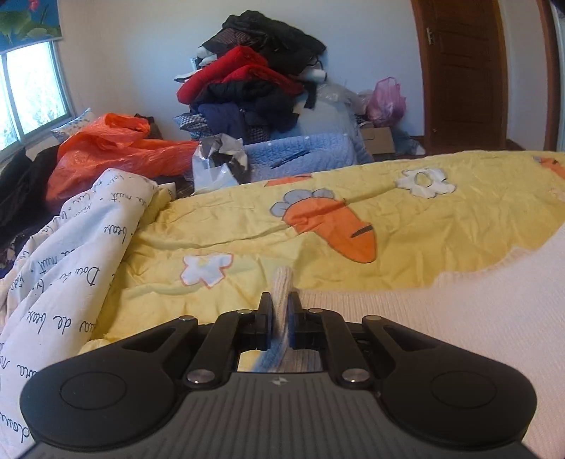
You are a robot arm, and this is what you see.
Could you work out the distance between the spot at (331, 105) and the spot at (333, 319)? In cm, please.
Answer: I'd say 151.9 cm.
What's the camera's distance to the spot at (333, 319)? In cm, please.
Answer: 9.6 cm.
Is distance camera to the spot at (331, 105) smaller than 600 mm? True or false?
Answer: false
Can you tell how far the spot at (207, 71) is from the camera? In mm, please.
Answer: Roughly 1180 mm.
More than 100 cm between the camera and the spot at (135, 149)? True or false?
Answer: false
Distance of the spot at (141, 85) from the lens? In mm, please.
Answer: Roughly 1772 mm from the viewpoint.
